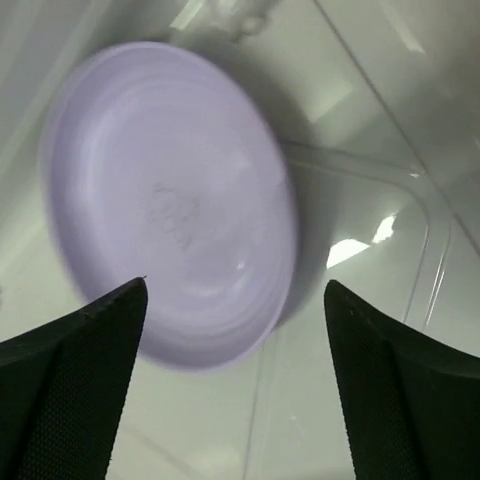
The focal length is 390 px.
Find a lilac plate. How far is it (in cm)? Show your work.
Location: (168, 184)
Edge pixels: (119, 47), (224, 363)
Size in pixels = sqrt((224 - 119)^2 + (363 - 47)^2) = 333 px
Real size ≈ 19.6 cm
Depth = focal length * real size / size in pixels = 390 * 19.6 / 333 = 23.0 cm
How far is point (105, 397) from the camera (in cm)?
10.8
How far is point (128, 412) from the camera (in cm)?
34.2
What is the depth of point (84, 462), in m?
0.095
